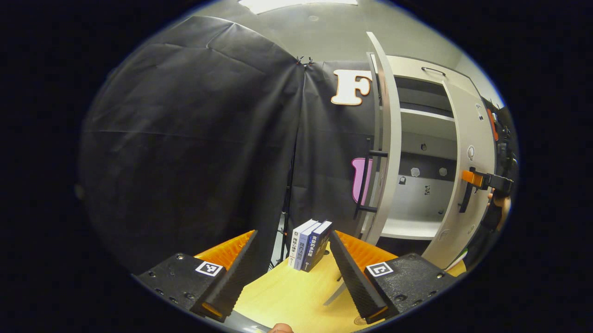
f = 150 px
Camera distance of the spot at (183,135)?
About 30.1cm
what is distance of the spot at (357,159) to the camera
About 68.8cm
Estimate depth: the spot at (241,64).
About 37.6cm
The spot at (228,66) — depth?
About 33.9cm
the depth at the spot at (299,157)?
About 76.6cm
